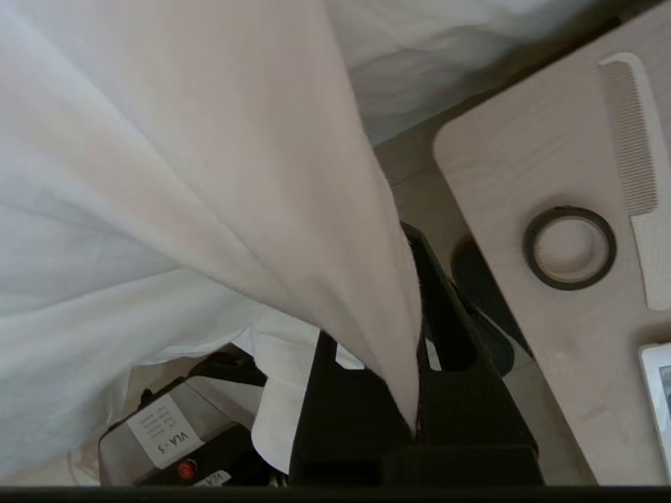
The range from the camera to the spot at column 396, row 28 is 29.4 centimeters.
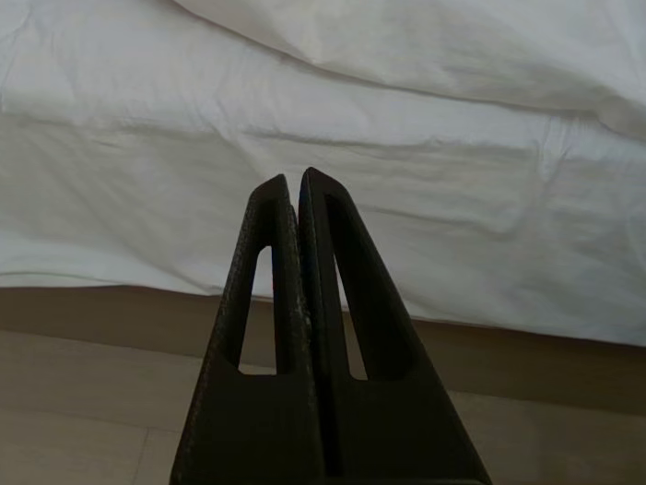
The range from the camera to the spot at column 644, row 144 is 54.6 centimeters.
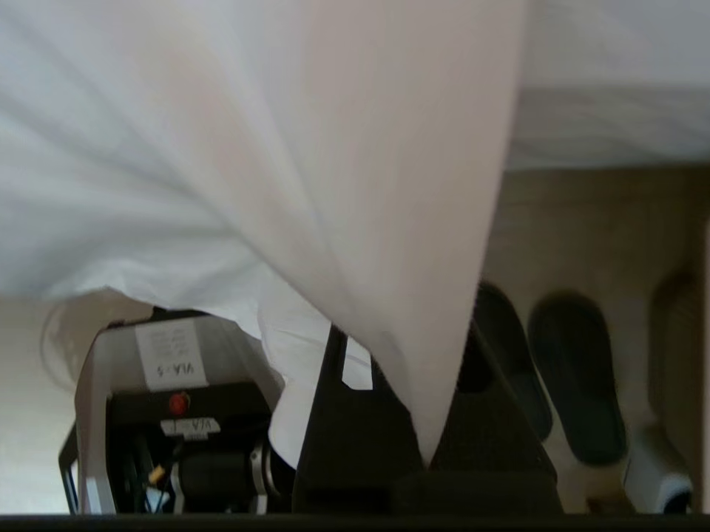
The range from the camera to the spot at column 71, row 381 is 106.9 centimeters.
